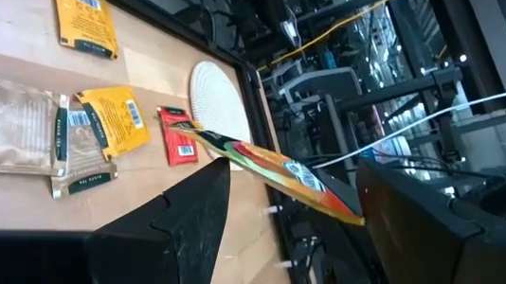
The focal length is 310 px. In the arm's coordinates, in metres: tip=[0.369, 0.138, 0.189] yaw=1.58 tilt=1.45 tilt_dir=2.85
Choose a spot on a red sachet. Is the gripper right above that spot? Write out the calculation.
Red sachet: at (180, 146)
Where the gripper would land: (284, 169)
Gap right in the picture: about 0.133 m, ignoring height (the point only appears left of the landing spot because of the viewpoint)
Gap up in the picture: about 0.204 m
Picture right, in the arm's axes = (cos(yaw), sin(yaw)) = (cos(1.58), sin(1.58)) = (-0.009, 1.000)
Picture up, in the arm's axes = (-sin(yaw), cos(yaw)) = (-1.000, -0.009)
Move = gap right * picture right + gap up * picture up = 0.133 * (-0.009, 1.000) + 0.204 * (-1.000, -0.009) = (-0.205, 0.131) m
New position = tip + move = (0.369, 0.138) + (-0.205, 0.131) = (0.164, 0.269) m
Distance to move = sqrt((-0.205)^2 + 0.131^2) = 0.243 m
Lined up (within 0.02 m)? 0.243 >= 0.02, so no
